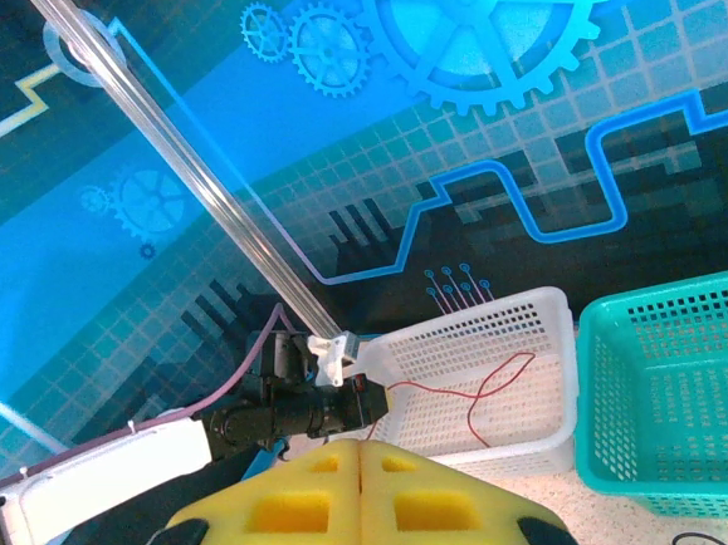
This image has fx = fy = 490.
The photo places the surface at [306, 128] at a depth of 77 centimetres.
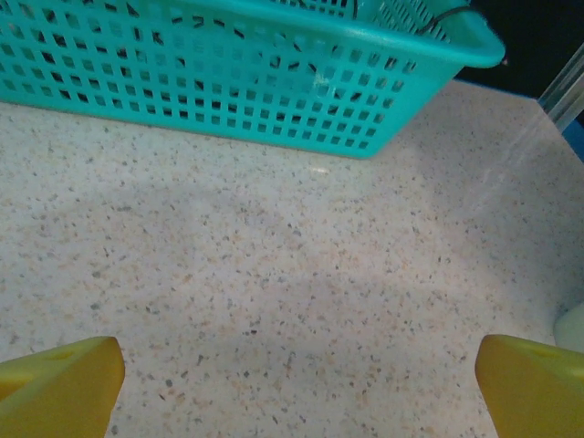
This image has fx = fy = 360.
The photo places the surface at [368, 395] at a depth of 17 centimetres.
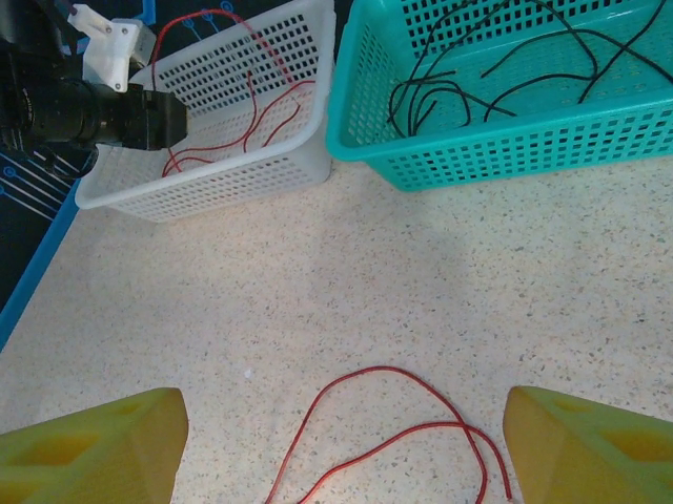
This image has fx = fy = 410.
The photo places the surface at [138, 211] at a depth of 54 centimetres.
